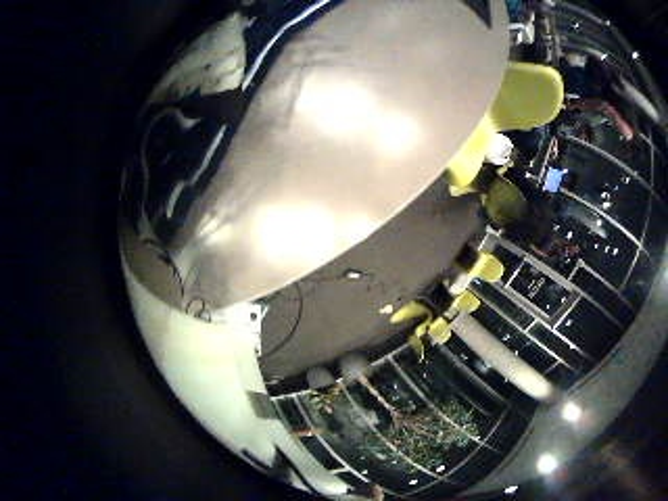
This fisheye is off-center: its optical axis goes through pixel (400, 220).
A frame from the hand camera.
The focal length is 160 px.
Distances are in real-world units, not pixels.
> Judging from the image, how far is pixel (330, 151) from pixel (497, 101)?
0.88 m
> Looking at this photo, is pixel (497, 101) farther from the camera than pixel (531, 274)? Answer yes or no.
No
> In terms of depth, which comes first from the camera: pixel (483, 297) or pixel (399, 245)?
Pixel (399, 245)
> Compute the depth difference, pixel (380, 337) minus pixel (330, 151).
2.35 m
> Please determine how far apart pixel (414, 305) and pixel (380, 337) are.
0.98 m
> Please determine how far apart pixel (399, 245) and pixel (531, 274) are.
4.22 m
